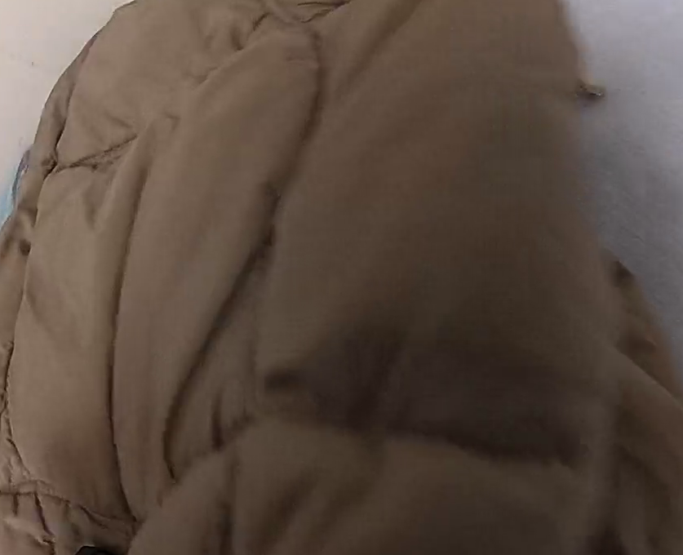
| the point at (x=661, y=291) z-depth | 105 mm. |
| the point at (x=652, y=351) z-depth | 90 mm. |
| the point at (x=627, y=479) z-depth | 72 mm. |
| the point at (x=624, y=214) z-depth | 121 mm. |
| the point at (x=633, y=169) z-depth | 124 mm. |
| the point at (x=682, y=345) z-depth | 95 mm. |
